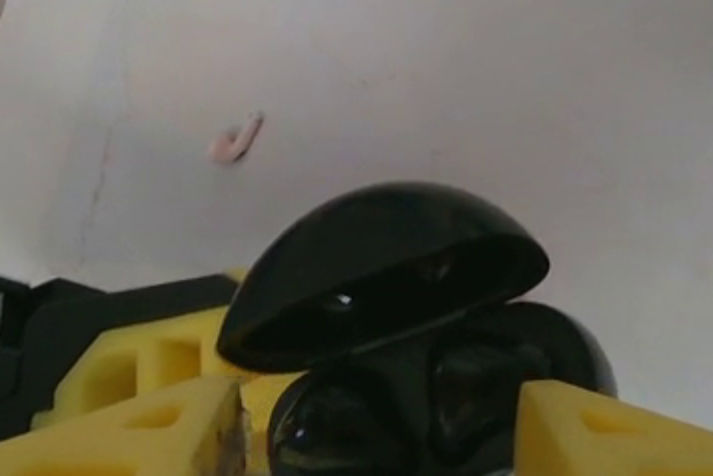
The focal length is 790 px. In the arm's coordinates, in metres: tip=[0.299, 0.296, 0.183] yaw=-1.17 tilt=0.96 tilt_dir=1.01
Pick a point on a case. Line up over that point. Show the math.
Case: pixel (384, 291)
Spot straight below the gripper: (417, 413)
Offset right in the picture: about -0.003 m
Offset up in the picture: about 0.015 m
Picture right, in the arm's axes = (cos(yaw), sin(yaw)) = (cos(-1.17), sin(-1.17)) = (0.390, -0.921)
Picture up, in the arm's axes = (-sin(yaw), cos(yaw)) = (0.921, 0.390)
Move = offset right * picture right + offset up * picture up = -0.003 * (0.390, -0.921) + 0.015 * (0.921, 0.390) = (0.013, 0.009) m
Target = tip + move = (0.299, 0.296) + (0.013, 0.009) = (0.312, 0.305) m
Length of the move = sqrt(0.013^2 + 0.009^2) = 0.016 m
Already lined up (within 0.02 m)? 0.016 < 0.02, so yes
